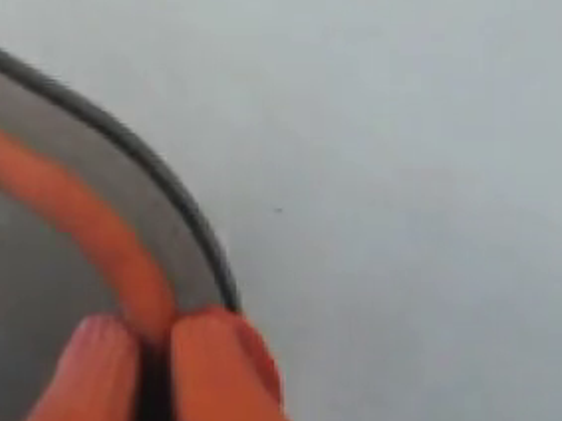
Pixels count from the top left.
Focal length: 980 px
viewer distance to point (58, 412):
3.6 inches.
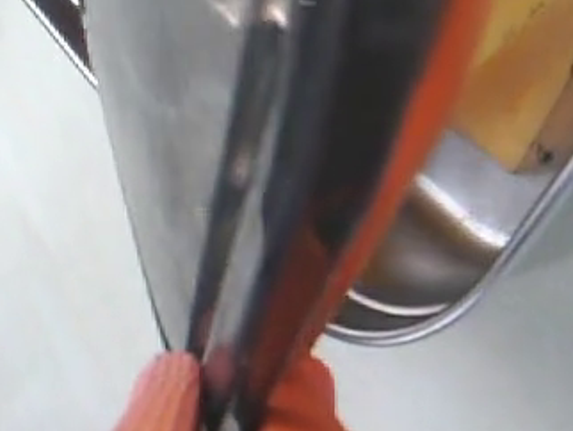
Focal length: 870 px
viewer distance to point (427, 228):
8.9 inches.
